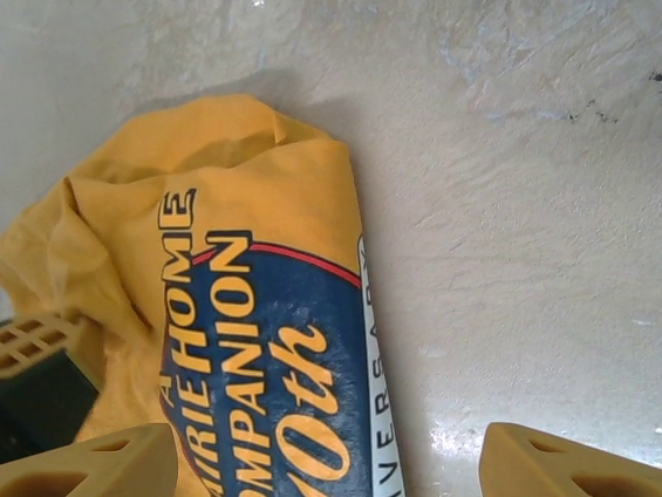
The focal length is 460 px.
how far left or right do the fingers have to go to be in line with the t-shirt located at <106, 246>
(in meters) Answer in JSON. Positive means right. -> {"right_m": -0.119}
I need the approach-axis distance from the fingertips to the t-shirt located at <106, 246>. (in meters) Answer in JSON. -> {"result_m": 0.155}
